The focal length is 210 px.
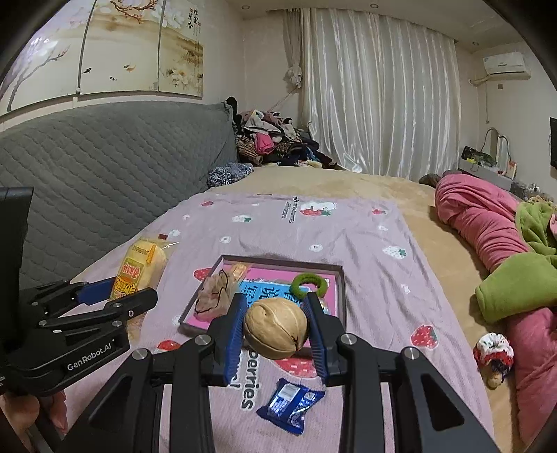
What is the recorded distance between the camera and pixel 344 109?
79.89 inches

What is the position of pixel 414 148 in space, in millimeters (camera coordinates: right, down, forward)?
(1748, -1207, 2100)

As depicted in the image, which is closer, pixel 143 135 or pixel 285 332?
pixel 285 332

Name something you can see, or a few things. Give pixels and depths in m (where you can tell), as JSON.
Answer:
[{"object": "tray", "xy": [279, 261], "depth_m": 0.521}, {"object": "walnut", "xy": [275, 328], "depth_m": 0.093}, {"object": "painted wall panel", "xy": [139, 45]}, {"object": "air conditioner", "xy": [507, 64]}, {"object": "packet", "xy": [138, 268], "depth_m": 0.159}, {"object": "green ring", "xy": [308, 279]}]

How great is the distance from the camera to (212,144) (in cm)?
133.1

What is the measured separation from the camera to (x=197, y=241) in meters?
0.646

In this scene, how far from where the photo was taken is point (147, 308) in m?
0.149

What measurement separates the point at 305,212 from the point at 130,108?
0.966 metres

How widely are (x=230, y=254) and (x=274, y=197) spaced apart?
1.448 ft

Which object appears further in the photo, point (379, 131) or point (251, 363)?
point (379, 131)

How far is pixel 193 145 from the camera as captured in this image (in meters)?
1.136

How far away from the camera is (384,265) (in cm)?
51.0

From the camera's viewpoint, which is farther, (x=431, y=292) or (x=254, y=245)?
(x=254, y=245)

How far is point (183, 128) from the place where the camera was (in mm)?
1042

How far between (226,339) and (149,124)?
1119 millimetres

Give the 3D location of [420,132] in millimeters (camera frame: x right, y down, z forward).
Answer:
(1812, -1400, 1979)

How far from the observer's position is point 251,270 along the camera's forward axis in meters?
0.527

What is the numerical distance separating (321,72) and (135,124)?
7.139 feet
